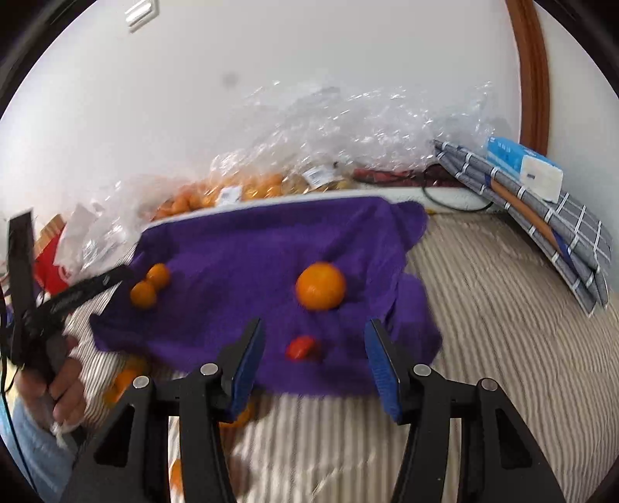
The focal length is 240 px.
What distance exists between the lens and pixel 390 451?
112mm

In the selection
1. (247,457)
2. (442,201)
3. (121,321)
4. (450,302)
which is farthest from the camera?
(442,201)

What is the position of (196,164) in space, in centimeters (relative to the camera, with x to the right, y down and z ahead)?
(-25.1, -21.0, 43.1)

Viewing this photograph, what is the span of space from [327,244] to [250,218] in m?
0.119

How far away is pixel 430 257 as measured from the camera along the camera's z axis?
235 mm

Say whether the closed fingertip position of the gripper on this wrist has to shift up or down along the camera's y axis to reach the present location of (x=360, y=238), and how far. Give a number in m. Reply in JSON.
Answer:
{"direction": "up", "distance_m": 0.062}

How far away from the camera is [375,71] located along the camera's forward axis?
1.020 feet

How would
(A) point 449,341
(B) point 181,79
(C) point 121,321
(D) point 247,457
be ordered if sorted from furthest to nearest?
1. (B) point 181,79
2. (C) point 121,321
3. (A) point 449,341
4. (D) point 247,457

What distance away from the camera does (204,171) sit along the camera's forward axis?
44.0 centimetres

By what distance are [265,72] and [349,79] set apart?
0.151m

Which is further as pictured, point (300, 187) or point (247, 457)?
point (300, 187)

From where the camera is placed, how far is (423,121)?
0.299 metres

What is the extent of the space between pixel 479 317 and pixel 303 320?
0.157 metres

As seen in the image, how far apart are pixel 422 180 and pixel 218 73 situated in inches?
16.09

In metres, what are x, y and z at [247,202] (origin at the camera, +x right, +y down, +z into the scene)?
(-0.098, -0.089, 0.330)

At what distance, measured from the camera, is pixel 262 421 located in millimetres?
142

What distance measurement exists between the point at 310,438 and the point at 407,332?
98 millimetres

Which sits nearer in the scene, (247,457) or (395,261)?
(247,457)

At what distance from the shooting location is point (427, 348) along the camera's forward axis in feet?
0.483

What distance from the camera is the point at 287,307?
8.23 inches

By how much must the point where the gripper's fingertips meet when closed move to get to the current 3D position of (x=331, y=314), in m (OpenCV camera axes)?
(0.013, 0.006, 0.062)

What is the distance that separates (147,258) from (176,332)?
14.4 cm

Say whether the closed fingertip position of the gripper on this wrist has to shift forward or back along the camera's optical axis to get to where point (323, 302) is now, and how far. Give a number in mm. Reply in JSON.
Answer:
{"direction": "forward", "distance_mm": 56}

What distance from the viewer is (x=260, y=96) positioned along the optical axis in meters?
0.350

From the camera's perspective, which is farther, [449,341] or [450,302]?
[450,302]

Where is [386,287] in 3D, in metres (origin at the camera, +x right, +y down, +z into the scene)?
(0.057, 0.019, 0.182)

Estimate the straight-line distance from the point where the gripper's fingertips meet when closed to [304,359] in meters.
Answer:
0.036
